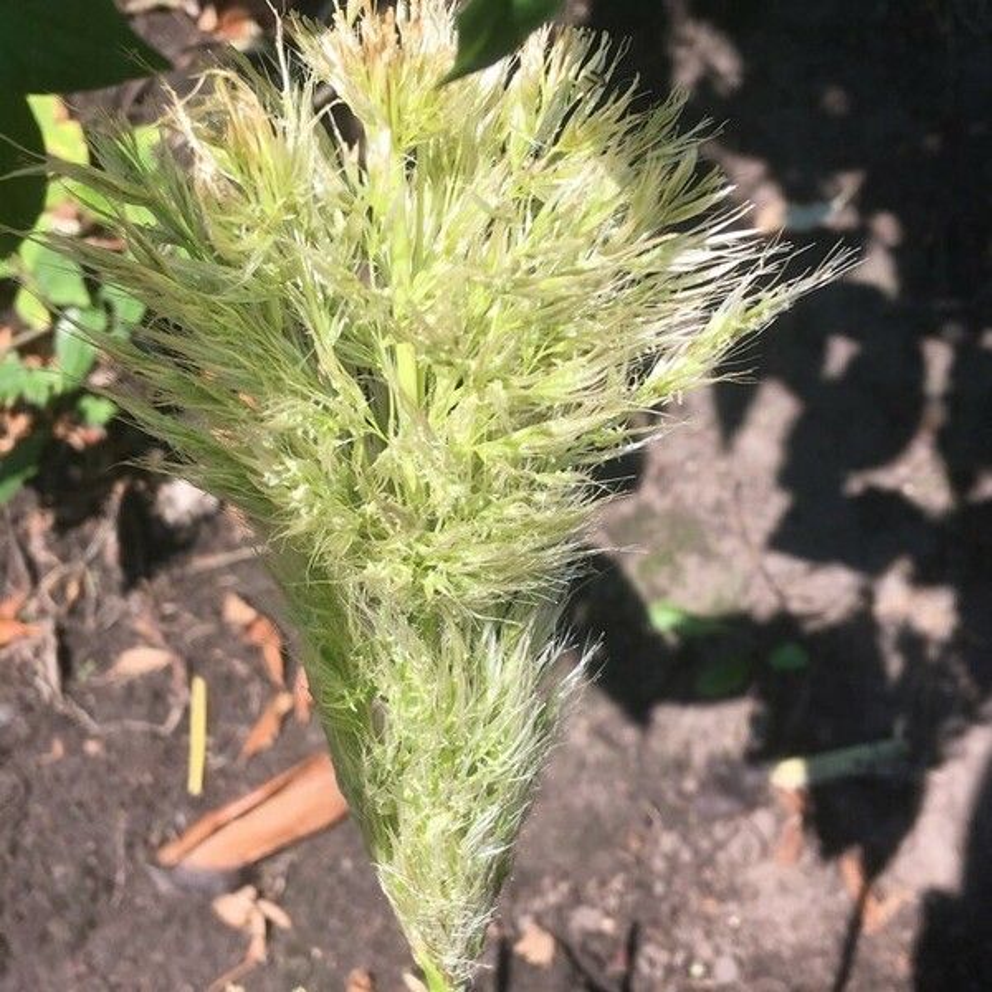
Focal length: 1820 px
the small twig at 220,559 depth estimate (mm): 658
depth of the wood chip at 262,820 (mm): 627
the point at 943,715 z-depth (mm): 656
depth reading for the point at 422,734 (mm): 379
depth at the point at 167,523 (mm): 657
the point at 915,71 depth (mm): 703
